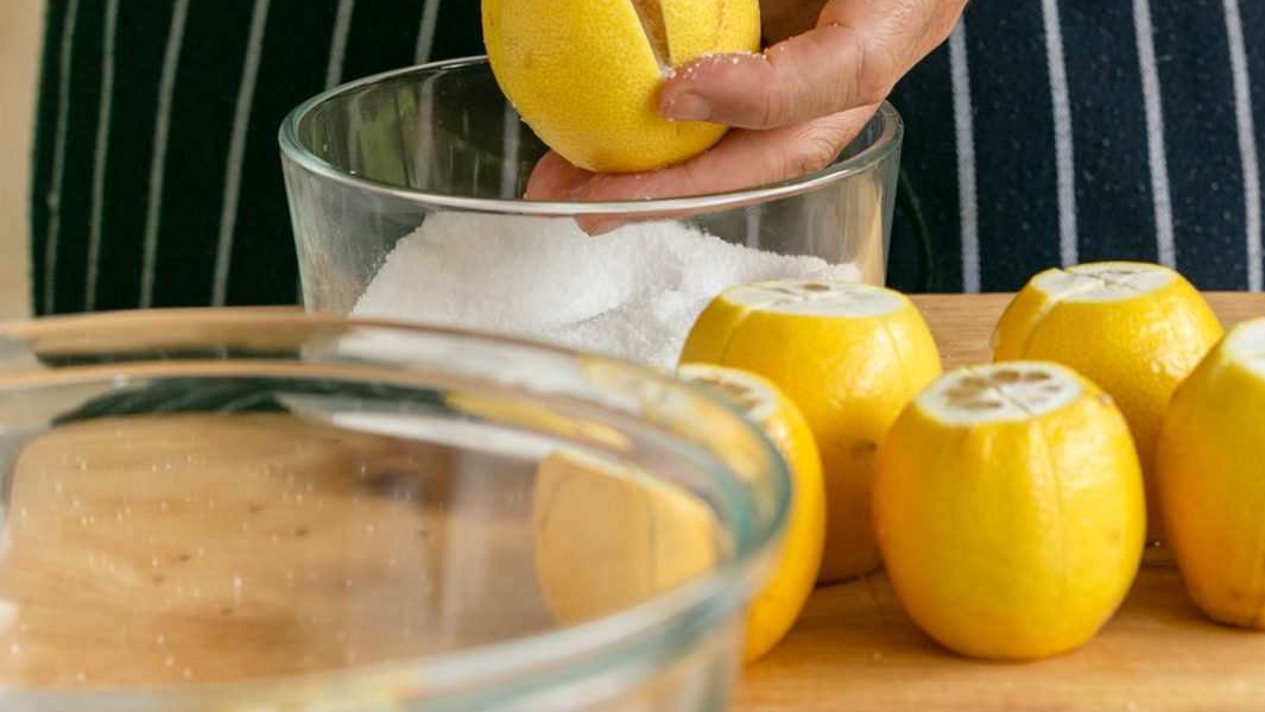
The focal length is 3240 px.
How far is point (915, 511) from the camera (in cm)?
73.9
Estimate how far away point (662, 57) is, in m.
0.887
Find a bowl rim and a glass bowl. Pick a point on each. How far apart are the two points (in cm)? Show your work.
Bowl rim: at (573, 208), depth ≈ 83.1 cm
Glass bowl: at (548, 262), depth ≈ 84.8 cm
Gap in the image plane ≈ 1.5 cm
Depth gap = 84.8 − 83.1 = 1.7 cm
Total distance = √(gap in the image plane² + depth gap²) = √(1.5² + 1.7²) = 2.3 cm
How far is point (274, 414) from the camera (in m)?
0.747
